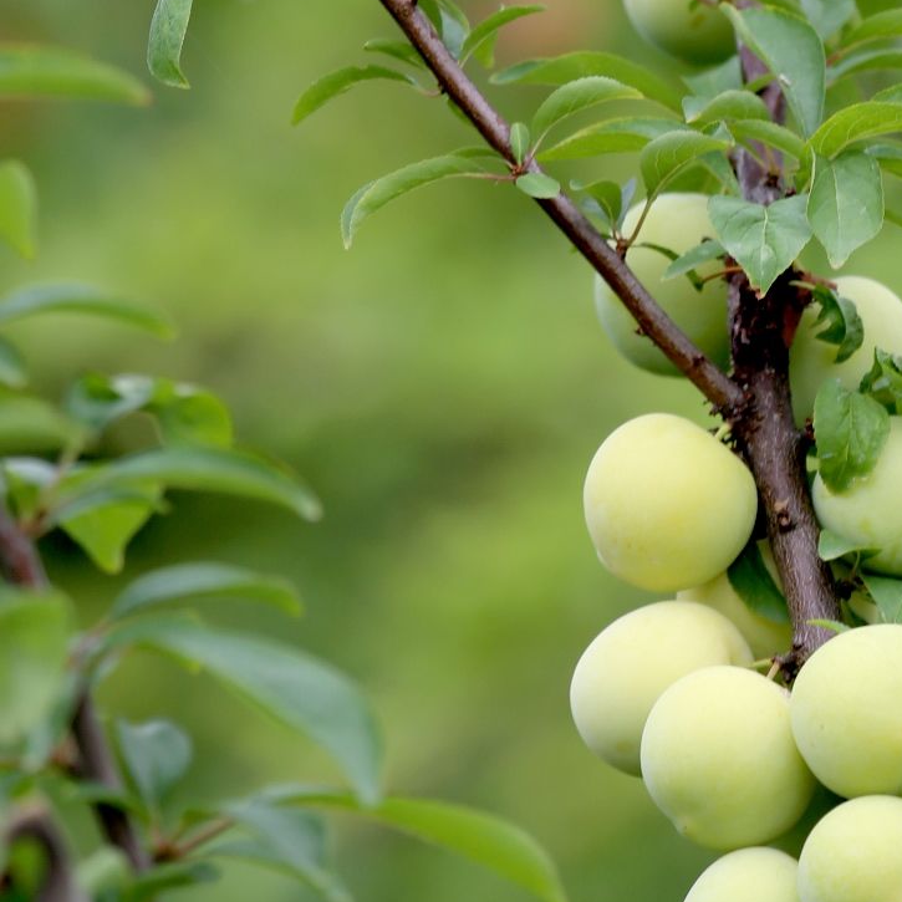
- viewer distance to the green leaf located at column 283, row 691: 63.6 cm.
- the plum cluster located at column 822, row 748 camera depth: 60.7 cm.
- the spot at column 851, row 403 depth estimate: 63.3 cm.
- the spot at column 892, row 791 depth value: 61.1 cm.
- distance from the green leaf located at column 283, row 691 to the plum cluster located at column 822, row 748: 10.9 cm.
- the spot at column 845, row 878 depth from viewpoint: 59.2 cm.
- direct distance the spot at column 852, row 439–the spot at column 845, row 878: 8.7 cm.
